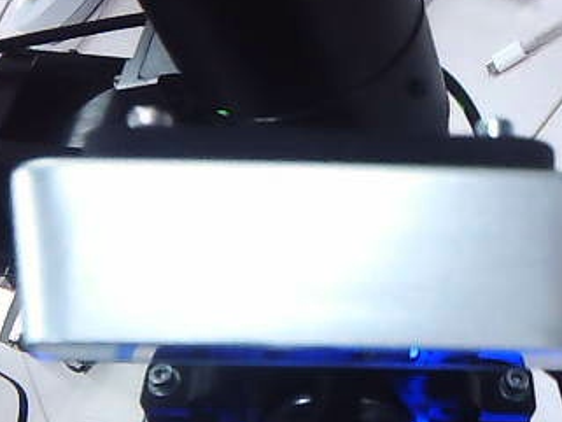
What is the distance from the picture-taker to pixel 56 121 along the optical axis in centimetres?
24.3

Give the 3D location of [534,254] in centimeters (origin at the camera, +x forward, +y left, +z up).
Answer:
(8.7, -2.9, -0.5)

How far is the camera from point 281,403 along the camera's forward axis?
0.518 ft

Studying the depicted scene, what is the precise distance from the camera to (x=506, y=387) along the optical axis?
158mm

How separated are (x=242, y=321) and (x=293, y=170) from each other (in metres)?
0.017

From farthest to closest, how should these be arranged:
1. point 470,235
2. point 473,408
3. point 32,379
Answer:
point 32,379, point 473,408, point 470,235

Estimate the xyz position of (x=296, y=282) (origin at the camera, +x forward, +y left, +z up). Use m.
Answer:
(0.087, -0.002, -0.008)

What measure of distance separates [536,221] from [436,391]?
0.255 ft

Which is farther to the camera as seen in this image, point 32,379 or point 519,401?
point 32,379

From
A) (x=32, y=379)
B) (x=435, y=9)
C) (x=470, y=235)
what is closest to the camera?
(x=470, y=235)

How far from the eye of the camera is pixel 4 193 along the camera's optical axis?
0.764 ft

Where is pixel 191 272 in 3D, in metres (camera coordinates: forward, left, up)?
(0.088, 0.010, -0.007)

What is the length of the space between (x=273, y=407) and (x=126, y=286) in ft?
0.251

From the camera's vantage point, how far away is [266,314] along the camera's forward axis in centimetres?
8.8

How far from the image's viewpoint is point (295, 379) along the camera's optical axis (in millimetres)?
160

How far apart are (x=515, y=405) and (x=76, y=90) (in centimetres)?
15.9

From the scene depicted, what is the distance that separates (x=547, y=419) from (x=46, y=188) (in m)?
0.309

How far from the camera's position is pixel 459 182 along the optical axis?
87 mm

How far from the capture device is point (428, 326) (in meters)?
0.087

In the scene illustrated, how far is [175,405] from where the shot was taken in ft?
0.515

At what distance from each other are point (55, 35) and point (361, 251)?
0.192 m

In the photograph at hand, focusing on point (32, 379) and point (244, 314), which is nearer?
point (244, 314)

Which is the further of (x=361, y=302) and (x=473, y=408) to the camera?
(x=473, y=408)
